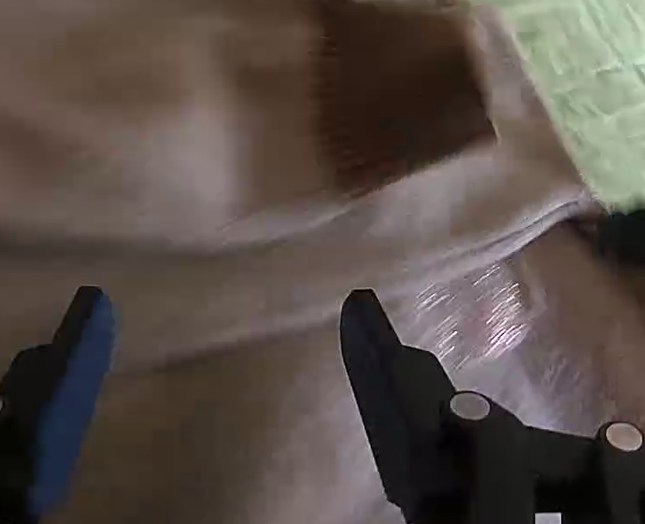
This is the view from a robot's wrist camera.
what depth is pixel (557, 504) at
Approximately 7.7 cm.
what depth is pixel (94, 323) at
Approximately 10.2 cm.
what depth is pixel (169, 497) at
Approximately 14.4 cm.
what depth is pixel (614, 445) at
Approximately 7.6 cm.
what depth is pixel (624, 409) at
Approximately 27.7 cm.
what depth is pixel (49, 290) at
Approximately 15.0 cm.
